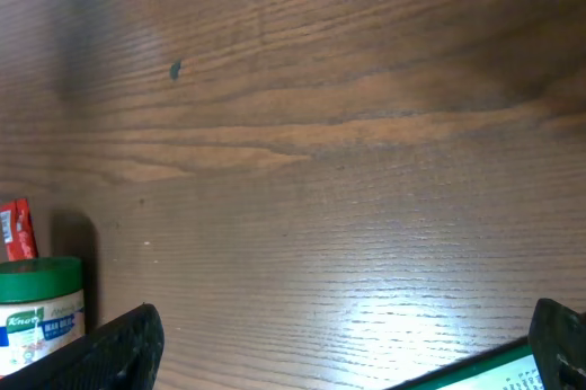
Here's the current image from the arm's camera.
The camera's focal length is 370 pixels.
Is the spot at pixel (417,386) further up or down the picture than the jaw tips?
The spot at pixel (417,386) is further down in the picture.

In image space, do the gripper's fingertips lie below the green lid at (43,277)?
Yep.

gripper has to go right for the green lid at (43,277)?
Nope

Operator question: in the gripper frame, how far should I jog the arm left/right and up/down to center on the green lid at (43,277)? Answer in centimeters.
Move 24.1 centimeters left and 10.7 centimeters down.

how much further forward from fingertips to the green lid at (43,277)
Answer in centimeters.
It's 16.8 centimeters.

